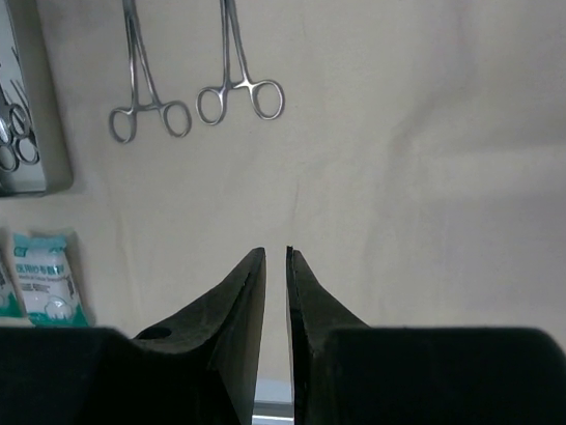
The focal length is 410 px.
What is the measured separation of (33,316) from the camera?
1.295ft

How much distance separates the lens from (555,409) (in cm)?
3.0

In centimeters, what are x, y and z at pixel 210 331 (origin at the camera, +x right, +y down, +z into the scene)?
(-1.4, 2.2, 7.7)

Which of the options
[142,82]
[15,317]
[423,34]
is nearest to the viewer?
[423,34]

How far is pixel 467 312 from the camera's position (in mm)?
308

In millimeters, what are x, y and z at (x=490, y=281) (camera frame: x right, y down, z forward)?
(153, 51, 297)

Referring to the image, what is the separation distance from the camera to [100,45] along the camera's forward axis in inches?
12.91

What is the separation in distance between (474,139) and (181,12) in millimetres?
232

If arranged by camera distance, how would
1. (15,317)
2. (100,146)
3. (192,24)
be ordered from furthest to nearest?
(15,317), (100,146), (192,24)

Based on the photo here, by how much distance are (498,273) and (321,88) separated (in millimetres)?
186

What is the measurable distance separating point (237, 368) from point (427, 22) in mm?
259

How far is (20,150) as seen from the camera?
0.37 metres

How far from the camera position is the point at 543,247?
28.1 cm

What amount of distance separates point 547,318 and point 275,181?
0.23m

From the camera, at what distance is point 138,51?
320 mm

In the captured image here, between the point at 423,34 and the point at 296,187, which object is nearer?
the point at 423,34

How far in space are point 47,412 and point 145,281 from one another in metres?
0.37

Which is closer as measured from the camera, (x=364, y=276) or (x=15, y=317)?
(x=364, y=276)

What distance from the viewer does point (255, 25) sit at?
29.3cm

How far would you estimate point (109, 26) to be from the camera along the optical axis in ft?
1.06

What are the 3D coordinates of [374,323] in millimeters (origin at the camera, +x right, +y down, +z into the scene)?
(75, 90, 330)

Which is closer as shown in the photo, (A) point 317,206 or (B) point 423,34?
(B) point 423,34

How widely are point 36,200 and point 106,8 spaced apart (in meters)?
0.19
